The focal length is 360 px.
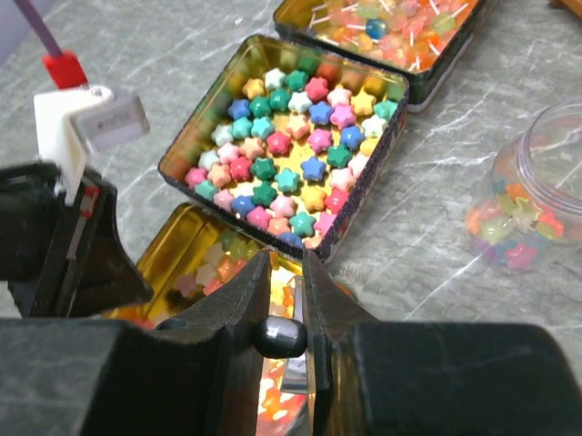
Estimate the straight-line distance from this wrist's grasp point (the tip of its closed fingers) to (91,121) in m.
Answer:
0.130

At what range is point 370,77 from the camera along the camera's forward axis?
32.1cm

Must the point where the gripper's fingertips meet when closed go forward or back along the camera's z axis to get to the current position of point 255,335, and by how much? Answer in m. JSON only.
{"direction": "back", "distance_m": 0.056}

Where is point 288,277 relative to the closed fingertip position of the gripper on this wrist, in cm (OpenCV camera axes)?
(-0.3, 3.4, 15.4)

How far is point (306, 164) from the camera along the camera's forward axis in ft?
1.068

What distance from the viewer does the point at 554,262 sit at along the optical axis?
26.9 centimetres

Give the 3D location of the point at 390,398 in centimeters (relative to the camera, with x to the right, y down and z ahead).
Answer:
(0.8, 1.5, 3.0)

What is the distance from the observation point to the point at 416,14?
0.364m

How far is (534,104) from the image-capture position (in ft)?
1.041

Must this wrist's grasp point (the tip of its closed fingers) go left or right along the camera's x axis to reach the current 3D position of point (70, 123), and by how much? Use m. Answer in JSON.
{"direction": "left", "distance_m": 0.112}

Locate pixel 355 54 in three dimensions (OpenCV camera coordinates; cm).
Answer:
(5.1, -14.3, 31.5)

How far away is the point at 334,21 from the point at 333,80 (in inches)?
3.24

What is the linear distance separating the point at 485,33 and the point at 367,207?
0.715 feet

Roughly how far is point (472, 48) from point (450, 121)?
87mm

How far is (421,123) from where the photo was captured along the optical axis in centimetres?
33.6

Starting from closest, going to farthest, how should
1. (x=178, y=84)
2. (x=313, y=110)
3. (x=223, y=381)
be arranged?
(x=223, y=381)
(x=313, y=110)
(x=178, y=84)

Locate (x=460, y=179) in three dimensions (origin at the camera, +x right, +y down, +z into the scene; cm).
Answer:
(14.2, -3.2, 31.0)

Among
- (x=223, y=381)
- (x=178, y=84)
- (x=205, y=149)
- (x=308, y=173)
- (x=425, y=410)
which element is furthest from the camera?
(x=178, y=84)

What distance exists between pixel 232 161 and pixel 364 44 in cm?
18.1

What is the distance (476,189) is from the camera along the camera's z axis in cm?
30.1

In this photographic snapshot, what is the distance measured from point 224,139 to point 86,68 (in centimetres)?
26.7

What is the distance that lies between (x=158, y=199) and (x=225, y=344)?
34.2 cm

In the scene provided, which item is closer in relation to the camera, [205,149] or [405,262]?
[405,262]

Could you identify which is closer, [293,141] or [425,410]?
[425,410]

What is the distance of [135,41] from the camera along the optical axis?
469mm

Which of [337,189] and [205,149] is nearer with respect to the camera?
[337,189]

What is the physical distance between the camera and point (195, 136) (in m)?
0.350
